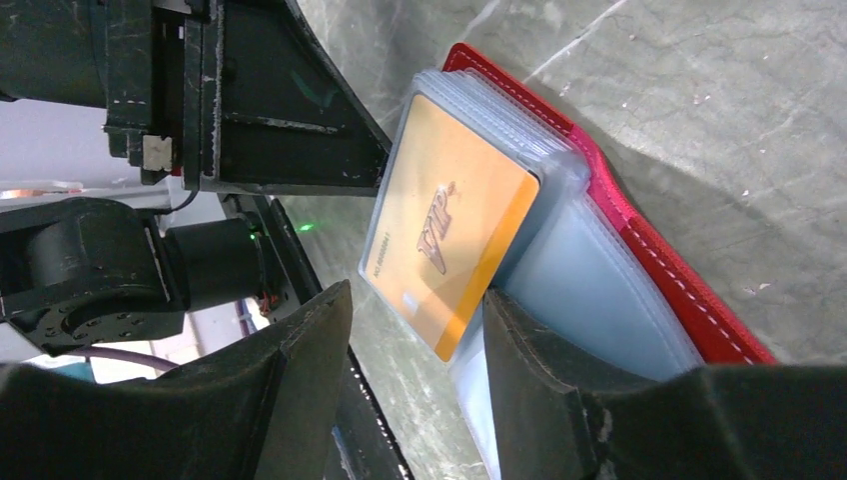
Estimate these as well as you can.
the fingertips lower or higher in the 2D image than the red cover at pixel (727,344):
higher
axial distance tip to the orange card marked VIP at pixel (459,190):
1.6 cm
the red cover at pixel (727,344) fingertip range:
9.0 cm
